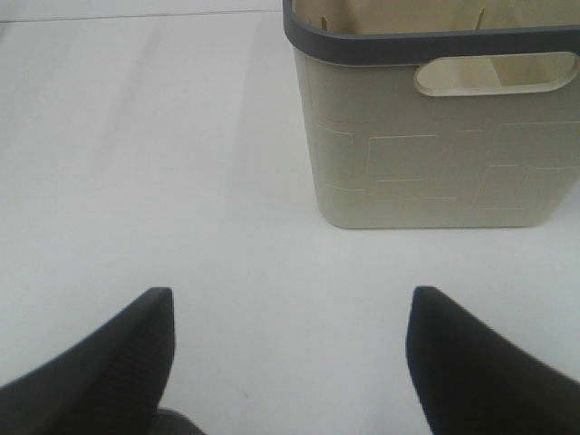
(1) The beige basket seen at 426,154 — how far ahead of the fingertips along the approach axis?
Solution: Approximately 0.23 m.
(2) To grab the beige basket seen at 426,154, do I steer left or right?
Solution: Right for the beige basket seen at 426,154.
